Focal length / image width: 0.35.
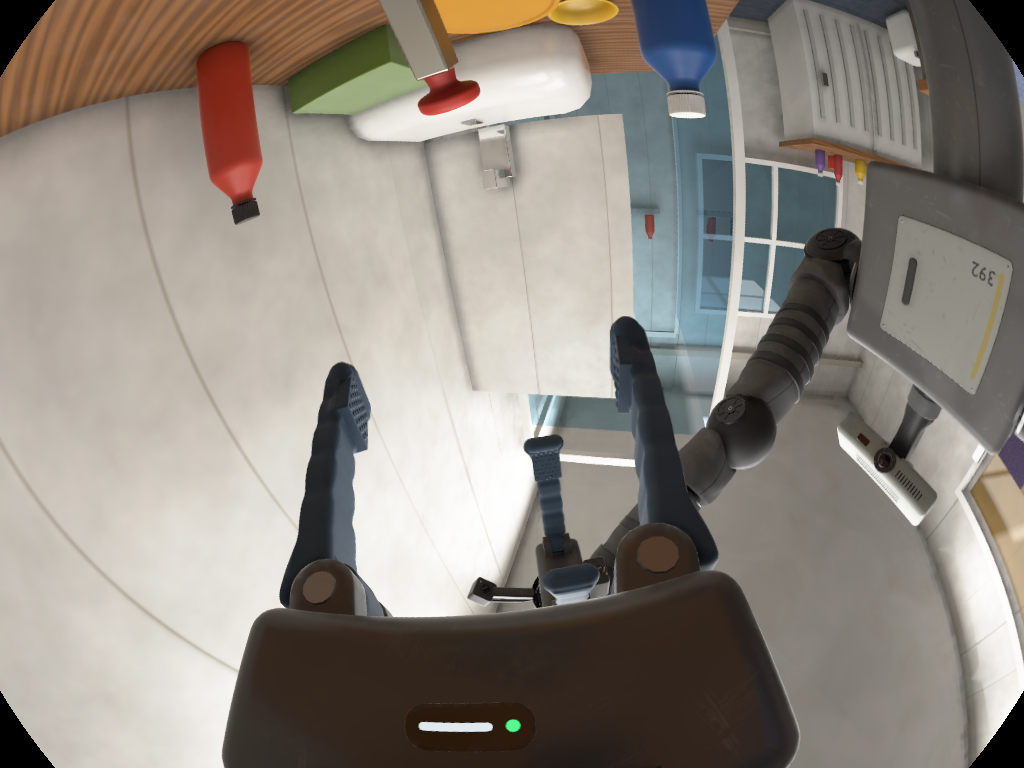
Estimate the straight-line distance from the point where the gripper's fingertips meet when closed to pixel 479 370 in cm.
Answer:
83.7

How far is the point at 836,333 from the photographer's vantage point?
184.3 centimetres

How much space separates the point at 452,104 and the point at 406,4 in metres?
0.063

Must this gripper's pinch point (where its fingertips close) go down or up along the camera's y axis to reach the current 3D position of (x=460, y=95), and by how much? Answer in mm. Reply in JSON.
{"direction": "up", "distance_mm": 139}

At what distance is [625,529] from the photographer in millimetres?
396

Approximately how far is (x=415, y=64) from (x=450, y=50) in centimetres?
2.0

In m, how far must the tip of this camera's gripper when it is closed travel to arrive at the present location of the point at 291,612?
0.139

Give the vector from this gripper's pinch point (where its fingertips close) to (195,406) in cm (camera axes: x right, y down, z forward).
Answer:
(-35.0, 3.5, 12.5)

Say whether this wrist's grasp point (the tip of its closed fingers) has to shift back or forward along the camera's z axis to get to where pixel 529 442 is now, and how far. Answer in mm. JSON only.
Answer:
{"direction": "forward", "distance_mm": 135}

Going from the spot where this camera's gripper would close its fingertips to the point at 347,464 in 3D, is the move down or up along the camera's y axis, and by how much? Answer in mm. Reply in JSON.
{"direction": "down", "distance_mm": 40}

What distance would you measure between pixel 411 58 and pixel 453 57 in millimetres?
23

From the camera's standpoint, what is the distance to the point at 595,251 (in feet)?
2.422

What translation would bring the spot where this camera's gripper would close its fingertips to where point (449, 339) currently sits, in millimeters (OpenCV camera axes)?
(-145, -104, 727)

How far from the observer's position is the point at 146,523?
0.730 ft

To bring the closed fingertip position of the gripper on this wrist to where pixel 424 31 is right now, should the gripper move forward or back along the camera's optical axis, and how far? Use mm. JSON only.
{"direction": "back", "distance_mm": 66}

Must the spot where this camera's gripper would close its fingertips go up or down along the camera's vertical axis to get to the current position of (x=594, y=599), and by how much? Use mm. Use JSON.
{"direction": "down", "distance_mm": 47}

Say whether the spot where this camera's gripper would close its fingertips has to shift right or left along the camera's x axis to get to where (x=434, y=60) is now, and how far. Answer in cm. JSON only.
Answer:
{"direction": "left", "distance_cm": 2.5}

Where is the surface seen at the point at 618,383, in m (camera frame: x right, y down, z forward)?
(0.044, 0.000, 0.143)

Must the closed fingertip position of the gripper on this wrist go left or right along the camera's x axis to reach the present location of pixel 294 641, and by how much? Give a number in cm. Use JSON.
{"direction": "left", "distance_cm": 2.6}

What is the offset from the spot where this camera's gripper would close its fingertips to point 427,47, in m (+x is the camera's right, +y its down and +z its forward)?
(-0.028, -0.157, -0.057)
